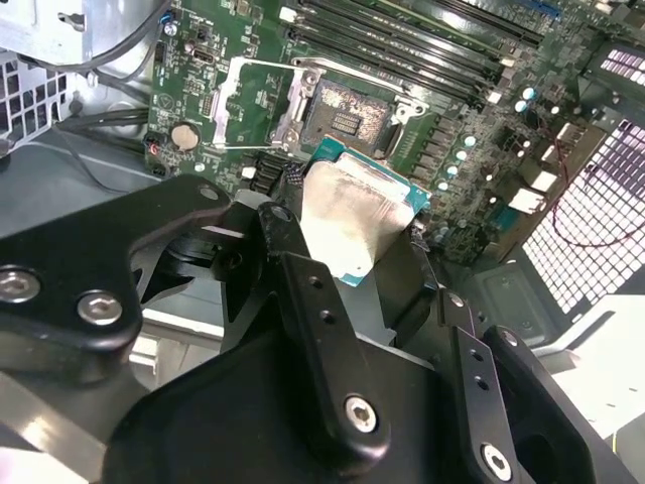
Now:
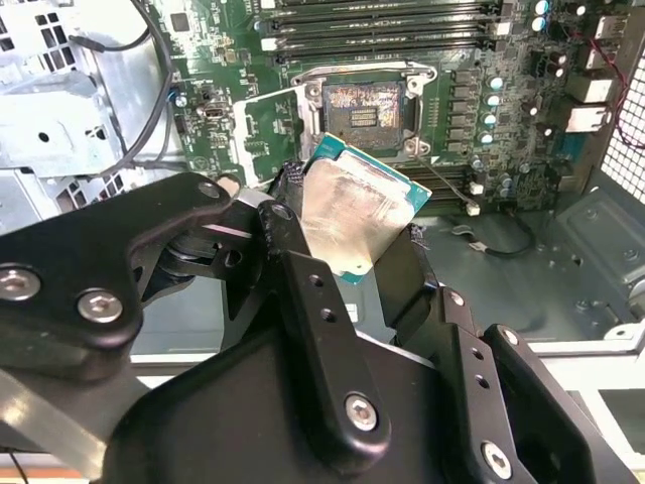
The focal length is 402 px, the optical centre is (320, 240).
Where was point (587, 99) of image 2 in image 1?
[533, 184]
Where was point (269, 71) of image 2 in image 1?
[275, 40]
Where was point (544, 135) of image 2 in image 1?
[488, 201]
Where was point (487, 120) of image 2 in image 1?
[449, 170]
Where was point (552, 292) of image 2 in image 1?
hidden
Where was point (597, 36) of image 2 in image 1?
[558, 137]
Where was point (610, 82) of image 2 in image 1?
[555, 178]
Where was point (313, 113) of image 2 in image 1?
[302, 100]
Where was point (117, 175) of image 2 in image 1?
[63, 76]
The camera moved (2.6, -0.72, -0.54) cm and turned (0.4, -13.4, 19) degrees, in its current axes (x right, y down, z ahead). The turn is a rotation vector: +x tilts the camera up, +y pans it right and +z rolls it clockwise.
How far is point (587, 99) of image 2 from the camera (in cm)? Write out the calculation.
Same point in image 1: (533, 184)
Lens distortion: small
With the camera's turn undone = (533, 184) rotated by (-0.4, 13.4, -19) degrees = (634, 83)
Shift in x = 634 - 587 = 47 px
Pixels from centre = 634 - 320 = 314 px
Depth = (focal length * move right - pixels from centre * move ahead) / shift = (402 * 2.6 - 314 * (-0.54)) / 47 = (1045.2 - (-169.56)) / 47 = 1214.76 / 47 = 25.8 cm
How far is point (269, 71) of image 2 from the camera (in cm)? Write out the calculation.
Same point in image 1: (275, 40)
Lens distortion: small
With the camera's turn undone = (275, 40) rotated by (-0.4, 13.4, -19) degrees = (306, 57)
Shift in x = 306 - 269 = 37 px
Pixels from centre = 306 - 320 = -14 px
Depth = (focal length * move right - pixels from centre * move ahead) / shift = (402 * 2.6 - (-14) * (-0.54)) / 37 = (1045.2 - 7.56) / 37 = 1037.64 / 37 = 28.0 cm
